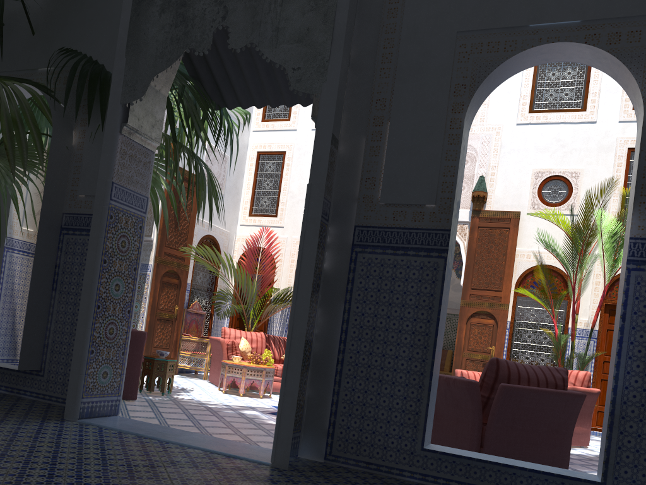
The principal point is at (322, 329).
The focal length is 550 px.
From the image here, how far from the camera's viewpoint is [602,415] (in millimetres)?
6289

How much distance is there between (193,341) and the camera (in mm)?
7001

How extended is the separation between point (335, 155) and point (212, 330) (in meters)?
5.58

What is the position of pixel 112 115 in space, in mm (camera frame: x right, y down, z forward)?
(-1063, -1081, 2793)

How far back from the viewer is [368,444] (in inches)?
97.6

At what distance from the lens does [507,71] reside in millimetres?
2308

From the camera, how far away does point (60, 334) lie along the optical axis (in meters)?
3.19

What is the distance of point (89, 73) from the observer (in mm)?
3256

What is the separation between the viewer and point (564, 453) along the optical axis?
3048mm

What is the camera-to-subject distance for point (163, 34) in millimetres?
2706

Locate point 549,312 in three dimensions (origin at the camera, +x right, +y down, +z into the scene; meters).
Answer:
(2.43, -0.18, 5.95)

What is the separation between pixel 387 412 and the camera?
96.7 inches

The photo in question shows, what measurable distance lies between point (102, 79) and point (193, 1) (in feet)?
2.73

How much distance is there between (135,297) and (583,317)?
5.27 metres

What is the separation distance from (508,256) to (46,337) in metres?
5.27

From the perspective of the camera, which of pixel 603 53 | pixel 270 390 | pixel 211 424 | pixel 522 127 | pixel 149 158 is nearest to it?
pixel 603 53

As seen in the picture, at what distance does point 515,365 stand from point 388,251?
1.02 meters

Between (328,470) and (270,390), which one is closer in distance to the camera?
(328,470)

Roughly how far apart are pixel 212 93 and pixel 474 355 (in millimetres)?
4449

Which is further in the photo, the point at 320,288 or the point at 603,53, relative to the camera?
the point at 320,288

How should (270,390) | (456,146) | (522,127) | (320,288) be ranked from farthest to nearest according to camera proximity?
(522,127)
(270,390)
(320,288)
(456,146)

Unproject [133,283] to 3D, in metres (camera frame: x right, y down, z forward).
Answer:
(-1.03, -0.25, 2.99)

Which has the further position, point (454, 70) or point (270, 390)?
point (270, 390)
